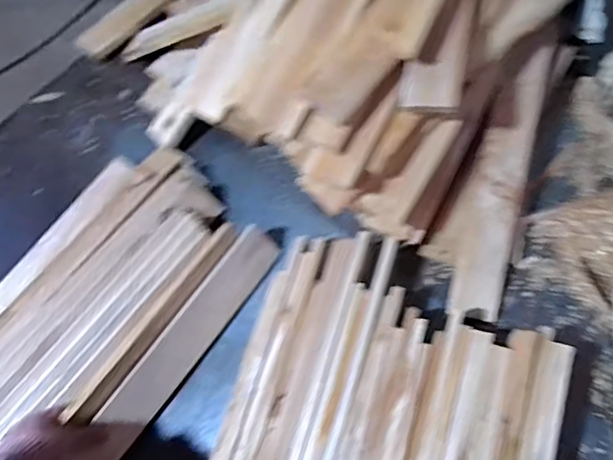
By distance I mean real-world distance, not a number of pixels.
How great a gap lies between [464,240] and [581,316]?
0.680 ft

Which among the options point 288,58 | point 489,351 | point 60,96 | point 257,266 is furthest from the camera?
point 60,96

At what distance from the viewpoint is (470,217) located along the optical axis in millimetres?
741

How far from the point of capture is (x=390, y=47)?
65.6cm

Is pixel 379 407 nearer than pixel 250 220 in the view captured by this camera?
Yes

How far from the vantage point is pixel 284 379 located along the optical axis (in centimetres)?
67.7

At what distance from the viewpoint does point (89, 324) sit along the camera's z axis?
2.586ft

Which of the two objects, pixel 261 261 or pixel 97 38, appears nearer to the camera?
pixel 261 261

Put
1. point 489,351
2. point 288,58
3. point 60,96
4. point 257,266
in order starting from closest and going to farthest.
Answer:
point 489,351
point 288,58
point 257,266
point 60,96

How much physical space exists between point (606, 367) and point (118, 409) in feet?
2.25

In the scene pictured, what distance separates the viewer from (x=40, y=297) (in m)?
0.81

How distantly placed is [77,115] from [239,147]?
293mm

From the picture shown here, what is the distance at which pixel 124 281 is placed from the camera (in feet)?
2.65

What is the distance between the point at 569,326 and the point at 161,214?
0.64 metres

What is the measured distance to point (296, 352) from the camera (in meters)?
0.69

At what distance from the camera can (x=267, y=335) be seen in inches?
27.87

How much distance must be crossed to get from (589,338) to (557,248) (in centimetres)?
14.7

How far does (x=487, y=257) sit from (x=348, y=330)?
23.4 centimetres

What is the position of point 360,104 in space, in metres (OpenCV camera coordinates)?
(0.072, -0.155, 0.659)

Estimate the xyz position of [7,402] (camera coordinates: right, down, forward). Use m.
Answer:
(-0.404, 0.241, 0.757)

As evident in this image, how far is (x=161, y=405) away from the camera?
2.477 ft

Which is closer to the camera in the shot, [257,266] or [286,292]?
[286,292]

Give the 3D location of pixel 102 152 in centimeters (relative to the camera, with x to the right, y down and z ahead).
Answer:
(-34.8, -12.9, 99.3)
